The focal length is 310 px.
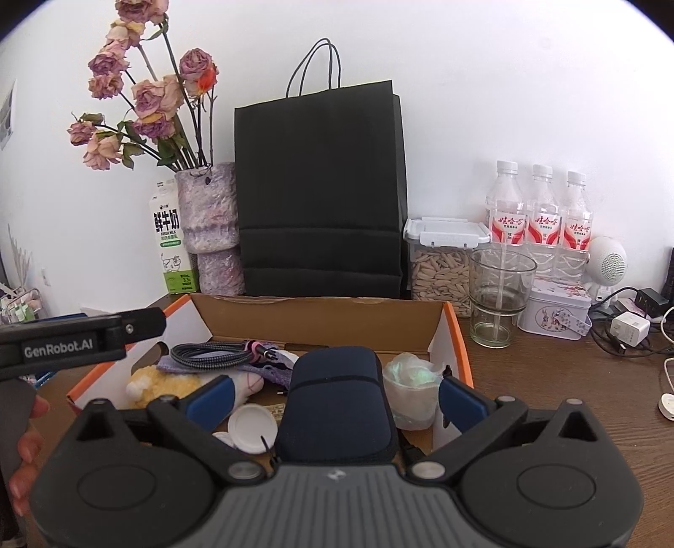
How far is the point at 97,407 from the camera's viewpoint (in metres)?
0.068

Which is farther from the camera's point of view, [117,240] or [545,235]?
[117,240]

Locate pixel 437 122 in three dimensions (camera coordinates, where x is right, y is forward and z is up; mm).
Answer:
(154, 413, 283)

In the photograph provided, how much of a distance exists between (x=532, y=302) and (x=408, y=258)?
0.602ft

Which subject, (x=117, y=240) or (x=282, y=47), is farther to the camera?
(x=117, y=240)

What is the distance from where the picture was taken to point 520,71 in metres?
0.327

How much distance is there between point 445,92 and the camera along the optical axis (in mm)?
386

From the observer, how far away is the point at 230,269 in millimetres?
530

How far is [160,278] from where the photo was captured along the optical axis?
72.8cm

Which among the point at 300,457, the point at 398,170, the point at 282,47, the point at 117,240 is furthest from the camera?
the point at 117,240

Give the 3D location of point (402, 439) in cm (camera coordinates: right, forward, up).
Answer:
(5.3, 24.1, -11.2)

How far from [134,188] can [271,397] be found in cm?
68.3

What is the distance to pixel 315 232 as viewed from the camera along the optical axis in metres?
0.436

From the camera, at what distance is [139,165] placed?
1.974 feet

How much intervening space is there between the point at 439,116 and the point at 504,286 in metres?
0.288

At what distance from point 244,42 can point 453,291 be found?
0.584 meters

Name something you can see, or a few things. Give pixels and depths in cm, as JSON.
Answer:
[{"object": "bench", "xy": [569, 380], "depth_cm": 28.0}]

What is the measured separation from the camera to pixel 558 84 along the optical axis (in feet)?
1.024
